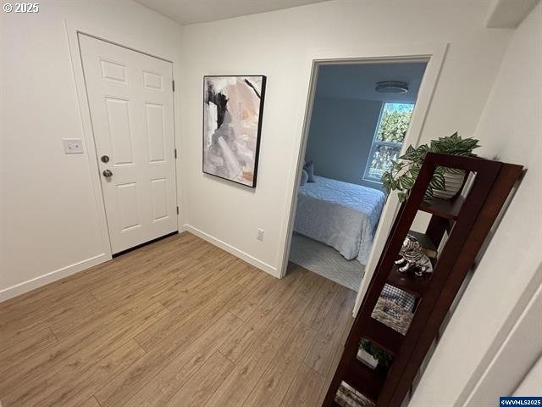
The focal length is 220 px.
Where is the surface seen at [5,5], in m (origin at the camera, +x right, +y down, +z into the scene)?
(-1.61, -1.20, 1.33)

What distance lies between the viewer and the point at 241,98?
2.02 metres

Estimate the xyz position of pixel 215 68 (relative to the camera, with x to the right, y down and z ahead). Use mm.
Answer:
(-542, -1320, 2133)

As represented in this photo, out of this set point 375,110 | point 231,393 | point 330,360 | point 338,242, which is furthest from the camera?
point 375,110

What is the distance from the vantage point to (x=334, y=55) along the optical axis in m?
1.54

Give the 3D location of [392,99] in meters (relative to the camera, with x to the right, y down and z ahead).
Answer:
(2.30, -1.96, 4.13)

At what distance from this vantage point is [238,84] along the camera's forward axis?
6.56 ft

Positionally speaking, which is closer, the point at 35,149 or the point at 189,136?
the point at 35,149

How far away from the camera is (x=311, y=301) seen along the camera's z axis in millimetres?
1997

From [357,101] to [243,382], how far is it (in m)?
5.00

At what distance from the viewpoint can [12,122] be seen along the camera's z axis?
1.48 meters

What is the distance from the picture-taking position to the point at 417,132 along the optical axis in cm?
137

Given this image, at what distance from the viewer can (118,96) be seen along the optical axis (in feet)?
6.46

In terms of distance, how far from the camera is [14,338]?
56.1 inches

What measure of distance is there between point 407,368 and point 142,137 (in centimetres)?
266

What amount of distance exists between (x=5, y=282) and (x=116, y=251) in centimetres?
76

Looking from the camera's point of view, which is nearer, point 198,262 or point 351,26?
point 351,26

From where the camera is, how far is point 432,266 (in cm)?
94

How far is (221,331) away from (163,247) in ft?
4.56

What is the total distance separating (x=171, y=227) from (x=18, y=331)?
152 cm

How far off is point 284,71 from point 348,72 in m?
1.35

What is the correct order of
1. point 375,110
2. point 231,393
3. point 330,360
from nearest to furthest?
point 231,393
point 330,360
point 375,110

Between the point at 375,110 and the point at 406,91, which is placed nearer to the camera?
the point at 406,91
